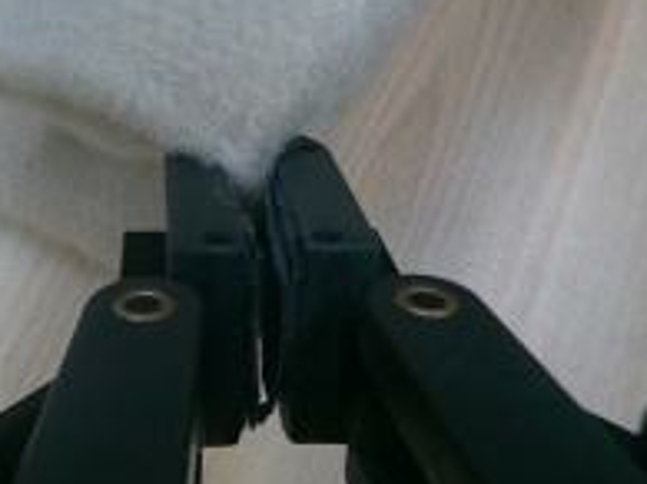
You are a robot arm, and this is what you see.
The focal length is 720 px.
Estimate the camera's range to the point at <559, 121>. Use inches. Approximately 7.4 inches.
Distance of the point at <28, 8> from the lens, in inches? Close to 4.9 inches.
From where this photo was taken, how far away is the point at <4, 140>, in inches? 6.3 inches from the camera.
camera to the point at <260, 127> distance pls
Use inches. Roughly 4.1 inches.
the depth at the point at <615, 21>, in inches? Its depth is about 7.8 inches.
Determine whether the point at <51, 94> is positioned farther from the camera than the point at <585, 164>. (yes/no) No.
The point at <260, 127> and the point at <51, 94>: distance, in inches? It's about 1.6 inches.
